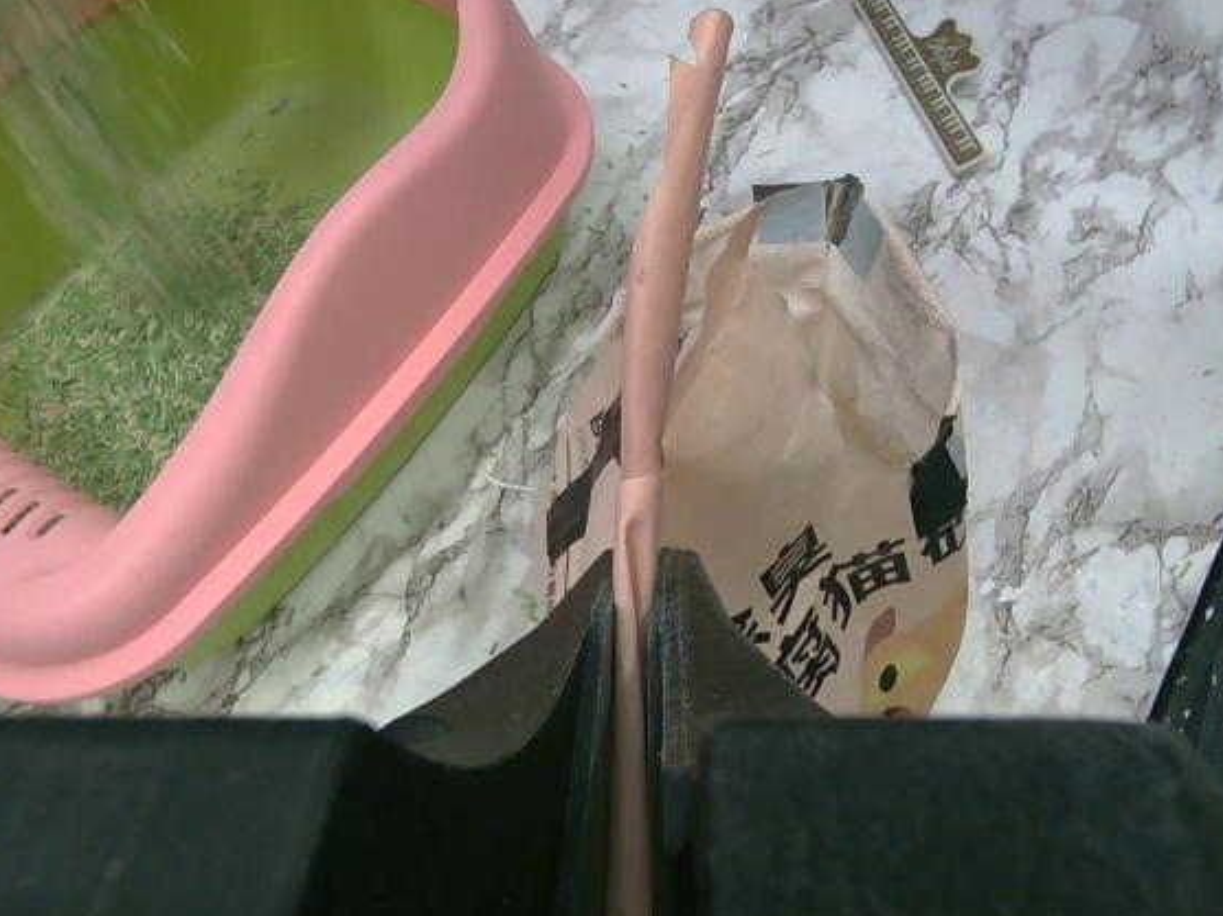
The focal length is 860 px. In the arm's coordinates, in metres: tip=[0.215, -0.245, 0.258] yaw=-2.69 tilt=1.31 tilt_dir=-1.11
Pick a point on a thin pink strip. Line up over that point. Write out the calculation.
Thin pink strip: at (646, 407)
Spot straight below the gripper: (644, 568)
Offset right in the image ≈ 0.002 m
Offset up in the image ≈ 0.017 m
Image right, in the arm's axes = (cos(yaw), sin(yaw)) = (cos(-2.69), sin(-2.69)) = (-0.900, -0.436)
Image up, in the arm's axes = (-sin(yaw), cos(yaw)) = (0.436, -0.900)
Move = offset right · image right + offset up · image up = 0.002 · (-0.900, -0.436) + 0.017 · (0.436, -0.900) = (0.006, -0.016) m
Target = tip + move = (0.215, -0.245) + (0.006, -0.016) = (0.221, -0.261) m
Length of the move = √(0.006² + (-0.016)²) = 0.017 m
Already lined up (within 0.02 m)? 0.017 < 0.02, so yes
